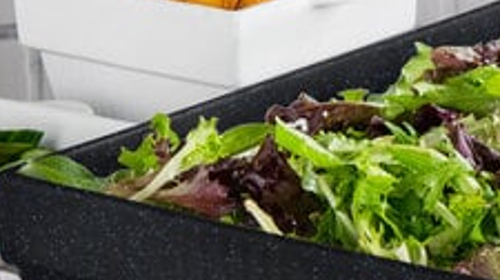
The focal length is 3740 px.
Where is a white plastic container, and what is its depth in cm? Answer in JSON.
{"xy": [196, 36], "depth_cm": 190.0}
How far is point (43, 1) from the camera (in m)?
1.957
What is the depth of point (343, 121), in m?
1.603
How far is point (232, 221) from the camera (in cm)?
151.2
